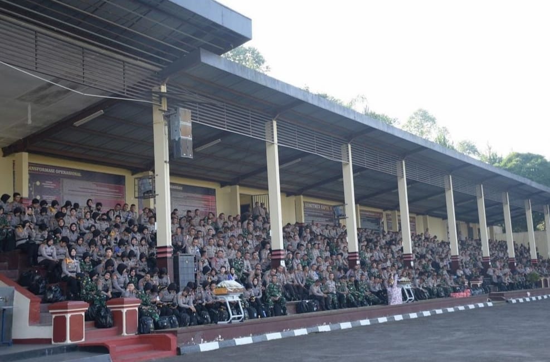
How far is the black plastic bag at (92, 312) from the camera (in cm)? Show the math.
Edges: (95, 304), (89, 321)
Actual size ≈ 30.1 cm
Apparent size = √((95 - 89)² + (321 - 304)²) = 18 px
Focal length ≈ 610 px
Distance from the camera = focal length · actual size / apparent size = 610 · 30.1 / 18 = 1020.1 cm
